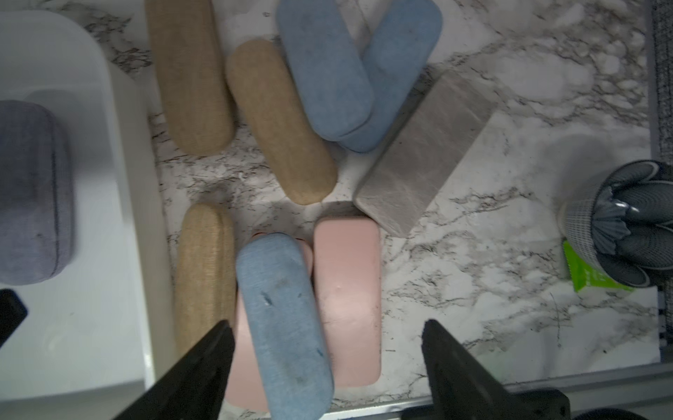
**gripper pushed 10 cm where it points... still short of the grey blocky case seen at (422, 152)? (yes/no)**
yes

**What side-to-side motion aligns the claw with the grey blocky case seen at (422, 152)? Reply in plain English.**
Just about 9.4 cm right.

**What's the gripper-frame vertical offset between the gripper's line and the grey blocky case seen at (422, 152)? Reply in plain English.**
Looks like 2.5 cm up.

